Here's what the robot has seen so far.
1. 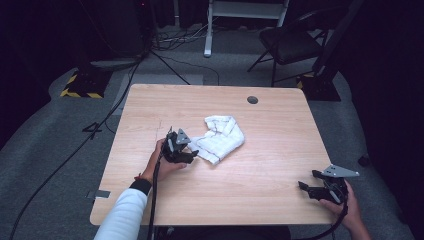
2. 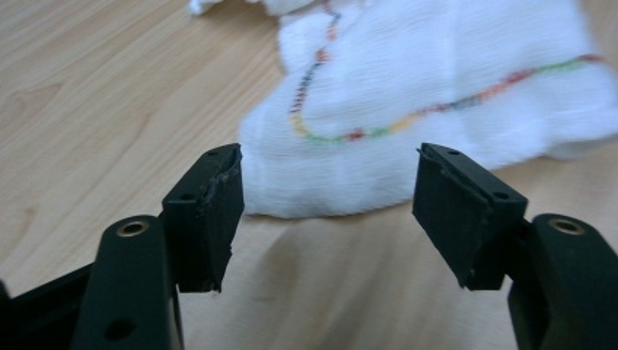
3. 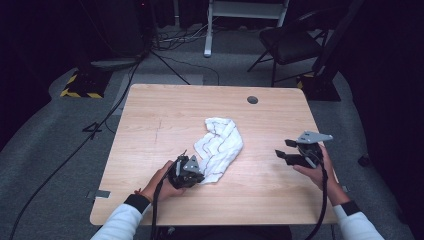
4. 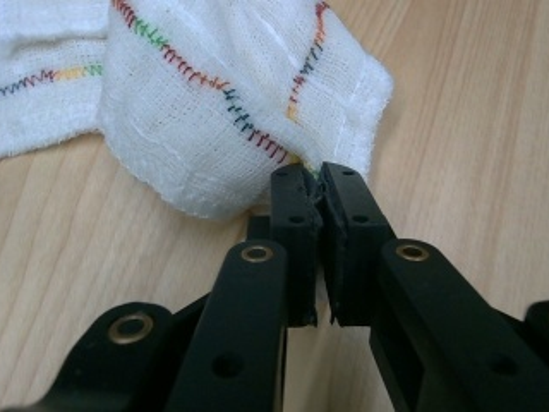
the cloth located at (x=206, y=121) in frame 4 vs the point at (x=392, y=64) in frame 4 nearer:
cloth located at (x=206, y=121) in frame 4
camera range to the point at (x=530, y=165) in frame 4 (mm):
119
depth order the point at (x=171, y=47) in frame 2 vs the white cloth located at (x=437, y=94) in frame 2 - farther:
point at (x=171, y=47) in frame 2
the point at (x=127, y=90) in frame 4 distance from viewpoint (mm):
98
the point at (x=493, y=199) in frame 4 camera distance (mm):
115
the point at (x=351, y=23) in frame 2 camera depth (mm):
172
